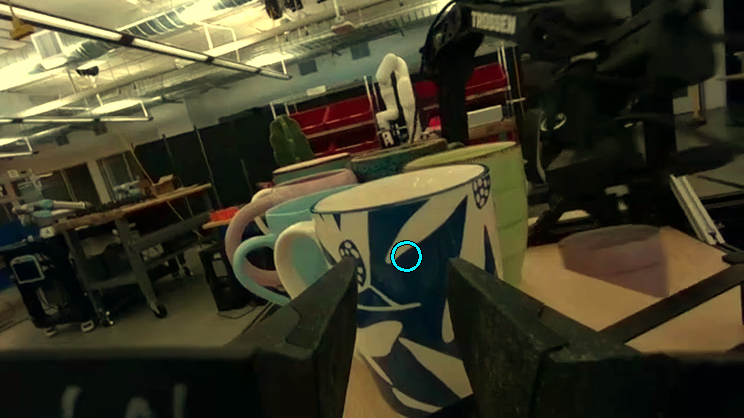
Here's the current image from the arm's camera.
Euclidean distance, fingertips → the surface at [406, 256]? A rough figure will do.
34 millimetres, roughly.

